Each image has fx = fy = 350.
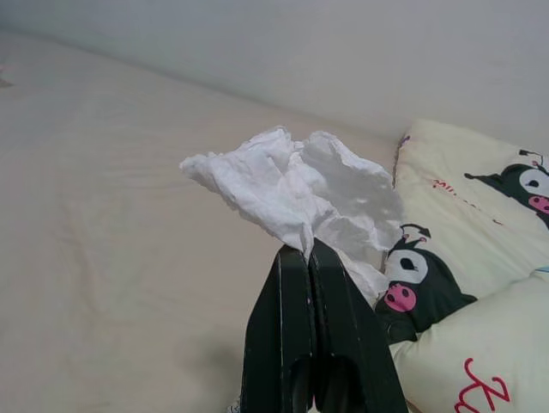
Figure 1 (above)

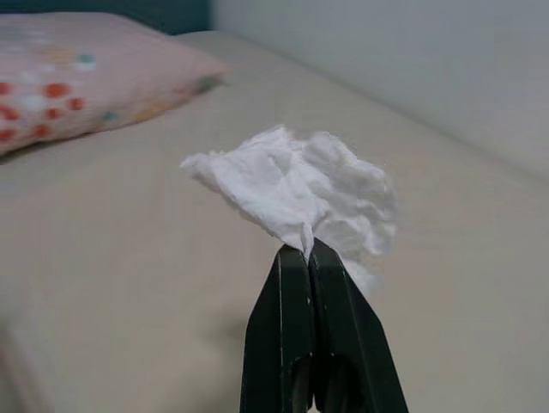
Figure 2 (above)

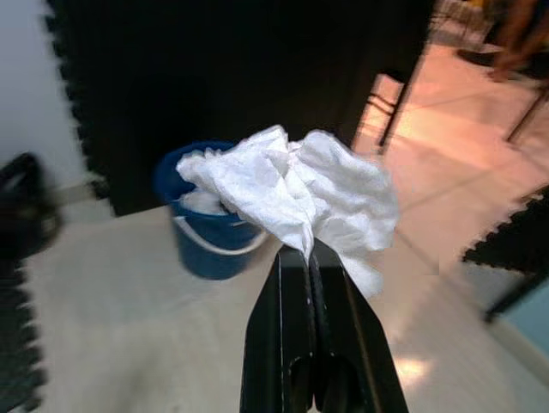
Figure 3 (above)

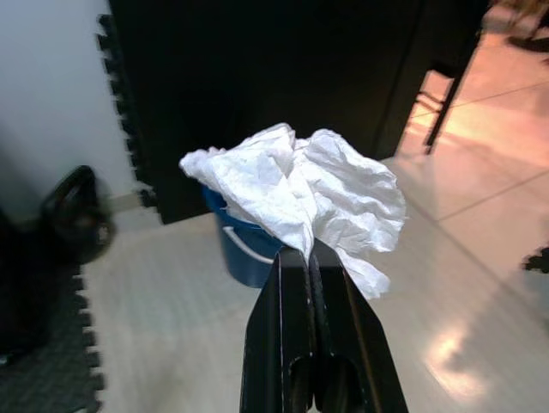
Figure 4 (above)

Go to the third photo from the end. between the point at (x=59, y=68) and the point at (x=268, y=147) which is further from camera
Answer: point at (x=59, y=68)
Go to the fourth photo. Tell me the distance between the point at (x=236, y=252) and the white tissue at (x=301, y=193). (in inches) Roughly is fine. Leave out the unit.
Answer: 29
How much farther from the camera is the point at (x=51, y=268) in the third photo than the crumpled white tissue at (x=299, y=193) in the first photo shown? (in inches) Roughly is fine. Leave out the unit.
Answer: 31
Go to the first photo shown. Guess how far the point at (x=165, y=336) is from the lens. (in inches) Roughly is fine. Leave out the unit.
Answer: 17
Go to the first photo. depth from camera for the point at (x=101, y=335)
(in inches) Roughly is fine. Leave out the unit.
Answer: 16
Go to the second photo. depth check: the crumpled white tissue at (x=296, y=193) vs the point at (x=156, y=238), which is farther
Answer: point at (x=156, y=238)
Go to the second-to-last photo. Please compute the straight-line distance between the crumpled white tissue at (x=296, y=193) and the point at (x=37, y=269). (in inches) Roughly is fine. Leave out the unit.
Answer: 39
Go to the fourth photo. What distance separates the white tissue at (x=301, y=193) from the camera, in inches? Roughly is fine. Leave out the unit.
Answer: 5
